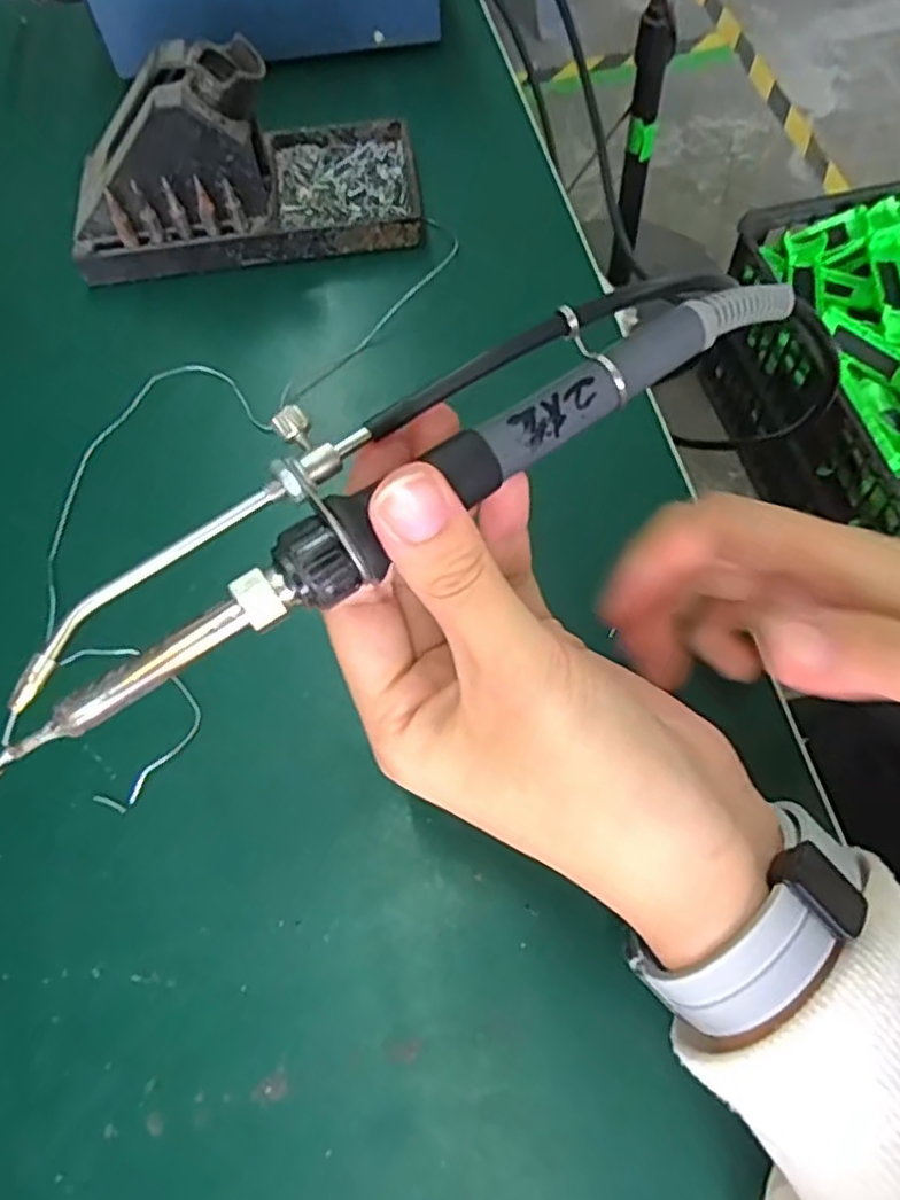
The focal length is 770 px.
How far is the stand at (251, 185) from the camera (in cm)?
34.9
